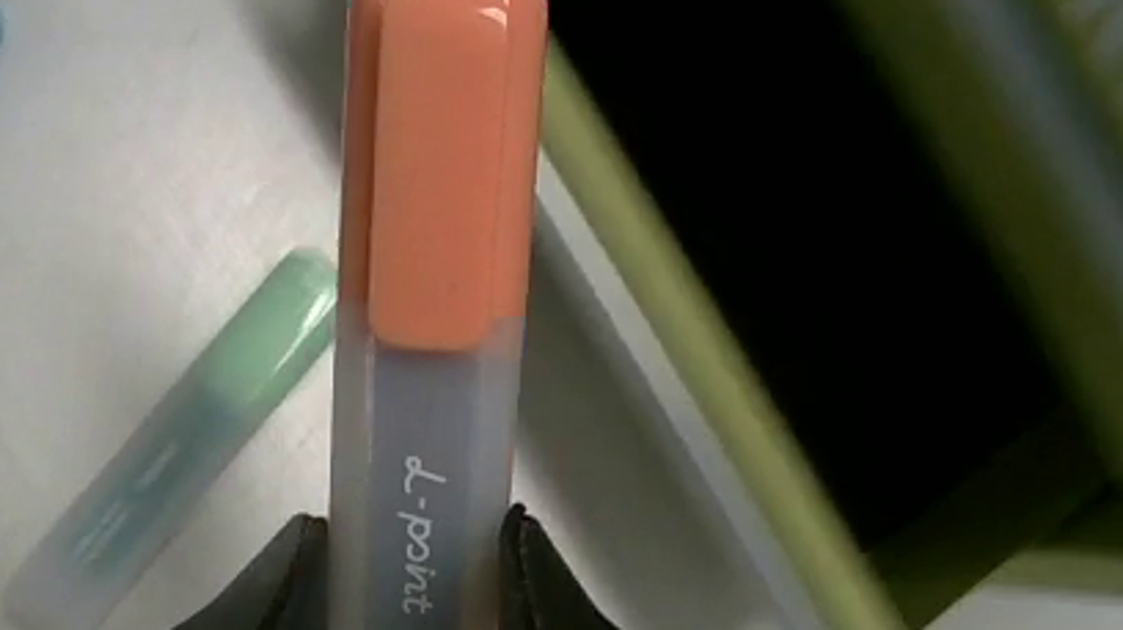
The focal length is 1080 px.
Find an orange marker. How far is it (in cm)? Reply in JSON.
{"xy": [447, 34], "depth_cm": 11.9}
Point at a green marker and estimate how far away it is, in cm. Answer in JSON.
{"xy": [136, 507], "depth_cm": 26.8}
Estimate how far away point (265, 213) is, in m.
0.296
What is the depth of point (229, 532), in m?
0.287
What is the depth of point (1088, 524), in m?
0.274
